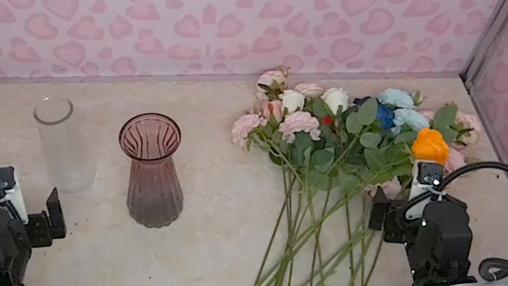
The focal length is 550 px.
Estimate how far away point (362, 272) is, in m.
0.934
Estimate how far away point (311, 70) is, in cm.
125.9
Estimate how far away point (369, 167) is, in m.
1.010
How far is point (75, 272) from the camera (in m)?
0.950
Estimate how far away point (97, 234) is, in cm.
99.6
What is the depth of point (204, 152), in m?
1.109
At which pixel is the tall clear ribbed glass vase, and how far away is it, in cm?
(53, 110), 92.1 cm
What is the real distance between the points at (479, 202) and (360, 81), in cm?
35.7
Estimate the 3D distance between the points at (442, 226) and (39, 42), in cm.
86.5
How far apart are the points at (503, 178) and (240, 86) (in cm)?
55.8
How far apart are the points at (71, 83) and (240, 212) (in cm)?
49.2
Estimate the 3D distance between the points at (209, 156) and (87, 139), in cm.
25.4
